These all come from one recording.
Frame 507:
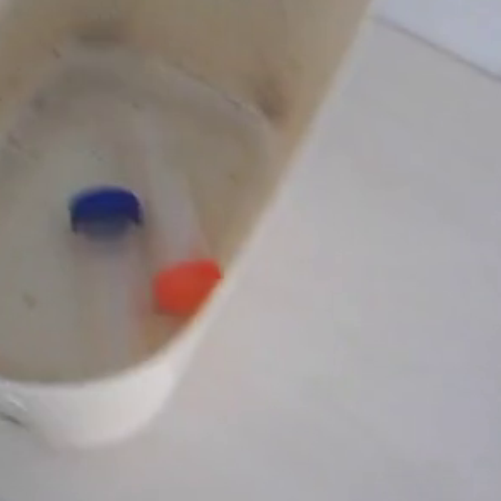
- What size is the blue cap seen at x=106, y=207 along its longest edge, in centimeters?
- 3.8 cm.
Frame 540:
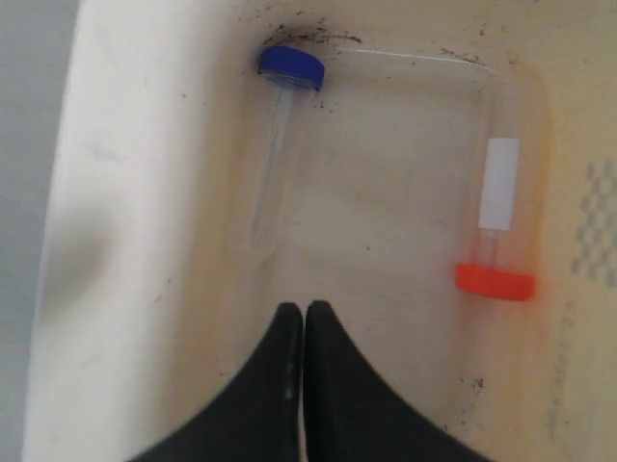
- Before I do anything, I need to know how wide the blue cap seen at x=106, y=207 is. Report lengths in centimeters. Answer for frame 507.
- 2.6 cm.
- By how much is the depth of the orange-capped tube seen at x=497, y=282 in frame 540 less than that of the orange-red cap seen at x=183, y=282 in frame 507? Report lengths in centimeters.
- 18.0 cm.
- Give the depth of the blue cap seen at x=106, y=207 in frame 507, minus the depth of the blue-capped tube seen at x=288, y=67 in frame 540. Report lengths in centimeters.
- 19.9 cm.
